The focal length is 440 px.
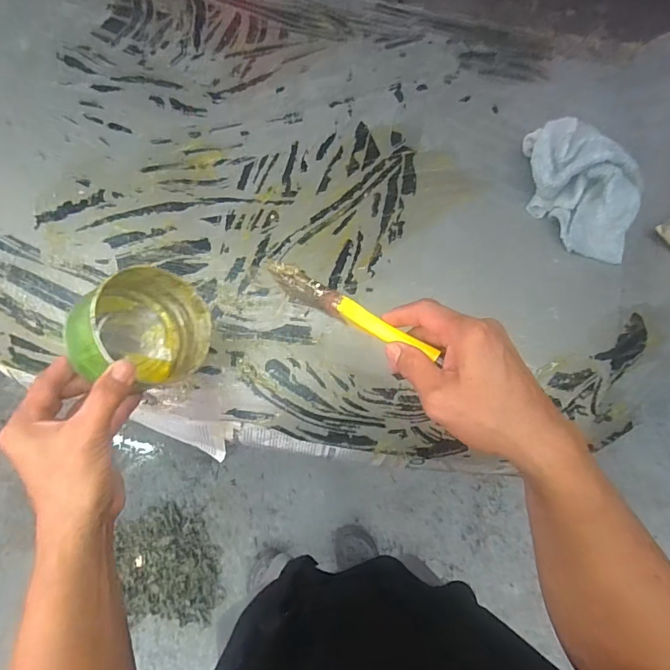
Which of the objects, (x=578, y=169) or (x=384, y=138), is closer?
(x=578, y=169)

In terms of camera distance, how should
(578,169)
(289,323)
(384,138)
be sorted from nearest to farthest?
(289,323) → (578,169) → (384,138)

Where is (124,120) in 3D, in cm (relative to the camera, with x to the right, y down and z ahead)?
(-28.5, -29.0, 59.8)

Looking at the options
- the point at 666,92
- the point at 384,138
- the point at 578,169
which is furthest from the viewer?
the point at 666,92

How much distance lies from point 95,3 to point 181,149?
37.4 centimetres

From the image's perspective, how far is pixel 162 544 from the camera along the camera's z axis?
1.21m

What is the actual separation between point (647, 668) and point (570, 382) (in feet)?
1.00

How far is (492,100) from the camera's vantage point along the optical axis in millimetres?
699

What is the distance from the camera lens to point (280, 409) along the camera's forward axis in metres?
0.50

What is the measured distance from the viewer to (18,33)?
2.183 ft

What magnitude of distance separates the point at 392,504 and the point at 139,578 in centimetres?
72.9

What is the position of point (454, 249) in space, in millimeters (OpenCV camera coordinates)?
(150, -107, 554)

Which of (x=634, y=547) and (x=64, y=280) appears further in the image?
(x=64, y=280)

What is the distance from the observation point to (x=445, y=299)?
538mm

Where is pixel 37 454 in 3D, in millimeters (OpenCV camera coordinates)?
(-213, 85, 316)

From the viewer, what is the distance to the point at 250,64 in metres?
0.67

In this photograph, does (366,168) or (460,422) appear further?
(366,168)

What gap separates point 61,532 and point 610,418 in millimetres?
573

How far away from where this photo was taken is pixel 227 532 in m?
1.27

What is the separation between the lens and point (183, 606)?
1.16 metres

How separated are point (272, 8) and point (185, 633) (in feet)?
4.65

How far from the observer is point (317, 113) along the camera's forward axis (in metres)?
0.63

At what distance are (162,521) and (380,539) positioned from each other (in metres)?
0.63
